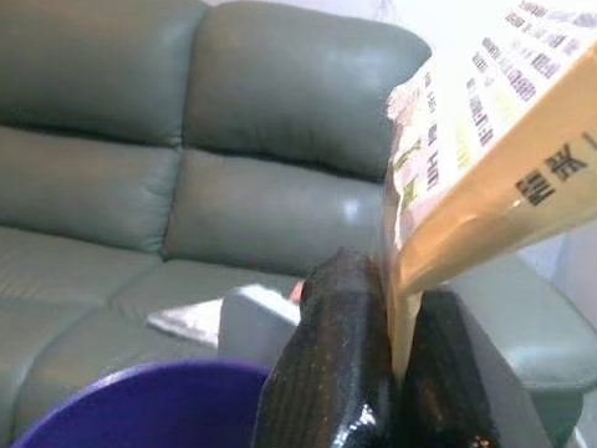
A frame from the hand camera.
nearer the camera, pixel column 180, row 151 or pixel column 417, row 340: Pixel column 417, row 340
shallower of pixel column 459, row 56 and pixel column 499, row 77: Pixel column 499, row 77
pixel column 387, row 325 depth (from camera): 67mm
